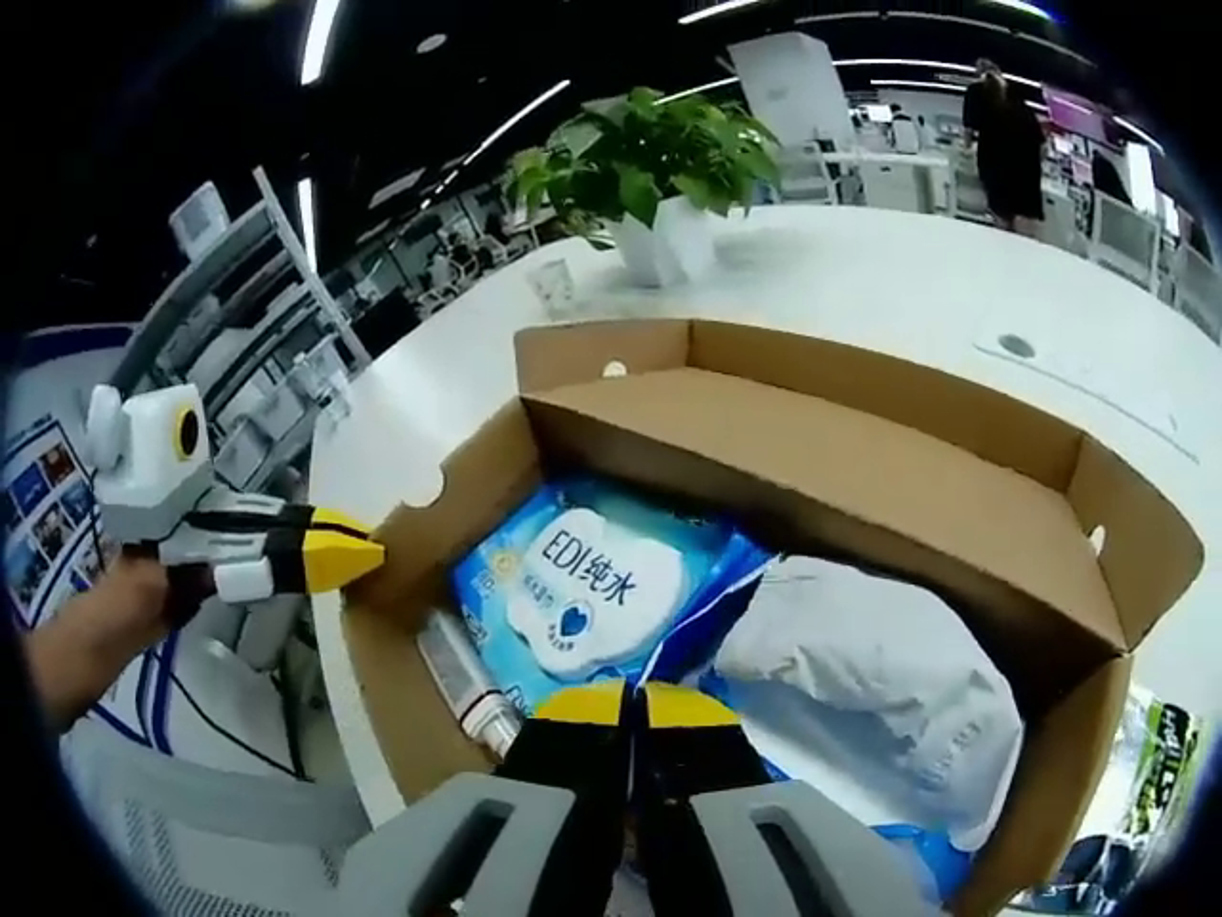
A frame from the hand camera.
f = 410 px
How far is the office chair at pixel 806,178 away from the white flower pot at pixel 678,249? roughly 272.8 centimetres
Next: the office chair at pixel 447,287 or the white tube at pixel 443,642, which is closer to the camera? The white tube is nearer the lens.
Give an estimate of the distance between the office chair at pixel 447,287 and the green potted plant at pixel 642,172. Straight line: 534.4 centimetres.
